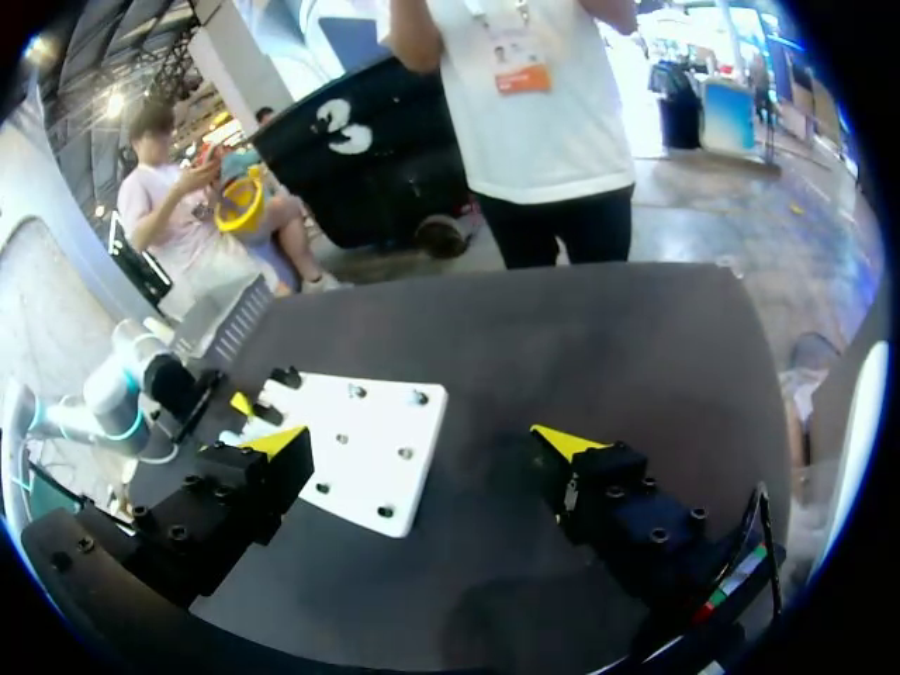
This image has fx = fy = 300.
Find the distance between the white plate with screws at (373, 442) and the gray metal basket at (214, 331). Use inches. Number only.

16.6

